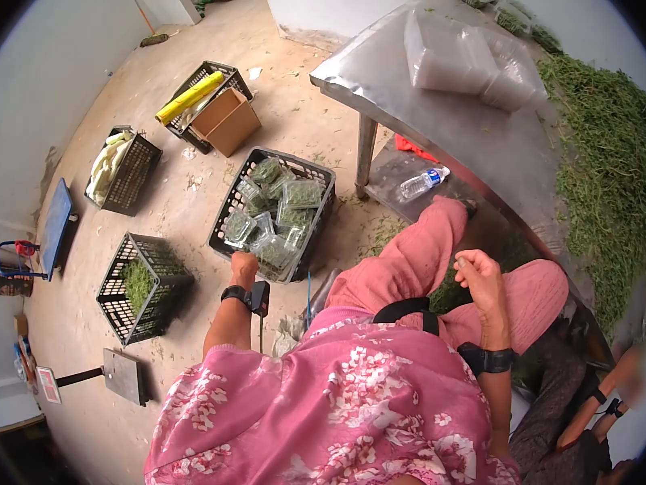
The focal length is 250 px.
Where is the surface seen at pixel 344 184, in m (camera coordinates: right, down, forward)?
(0.103, -0.277, 1.154)

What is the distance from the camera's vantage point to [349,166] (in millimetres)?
1150

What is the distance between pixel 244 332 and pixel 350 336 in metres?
0.185

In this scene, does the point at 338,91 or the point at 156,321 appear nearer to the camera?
the point at 338,91

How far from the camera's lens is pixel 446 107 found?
1.056ft

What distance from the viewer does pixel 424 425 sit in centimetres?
17.6

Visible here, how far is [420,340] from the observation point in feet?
0.899

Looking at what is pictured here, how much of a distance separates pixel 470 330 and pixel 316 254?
80.4 centimetres

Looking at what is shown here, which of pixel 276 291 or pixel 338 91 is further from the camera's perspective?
pixel 276 291

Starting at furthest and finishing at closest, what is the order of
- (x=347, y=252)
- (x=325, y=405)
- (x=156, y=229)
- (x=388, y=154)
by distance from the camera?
1. (x=156, y=229)
2. (x=347, y=252)
3. (x=388, y=154)
4. (x=325, y=405)

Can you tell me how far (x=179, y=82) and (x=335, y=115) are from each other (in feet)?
4.060

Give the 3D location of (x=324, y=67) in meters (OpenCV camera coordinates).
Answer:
(0.002, -0.301, 0.351)

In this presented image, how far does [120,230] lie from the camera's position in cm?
124.7

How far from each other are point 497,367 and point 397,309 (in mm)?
196

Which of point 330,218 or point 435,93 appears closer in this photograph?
point 435,93

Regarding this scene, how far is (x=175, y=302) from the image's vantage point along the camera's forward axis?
3.726 ft

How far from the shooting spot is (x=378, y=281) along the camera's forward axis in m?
0.394

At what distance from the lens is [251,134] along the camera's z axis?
1210 millimetres

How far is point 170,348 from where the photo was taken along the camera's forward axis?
114.3 centimetres

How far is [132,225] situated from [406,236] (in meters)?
1.588

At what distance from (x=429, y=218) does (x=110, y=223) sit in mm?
1908

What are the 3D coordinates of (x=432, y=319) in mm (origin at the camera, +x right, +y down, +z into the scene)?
(184, 128, 373)

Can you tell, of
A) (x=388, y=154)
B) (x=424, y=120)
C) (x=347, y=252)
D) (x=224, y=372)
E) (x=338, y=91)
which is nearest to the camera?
(x=224, y=372)
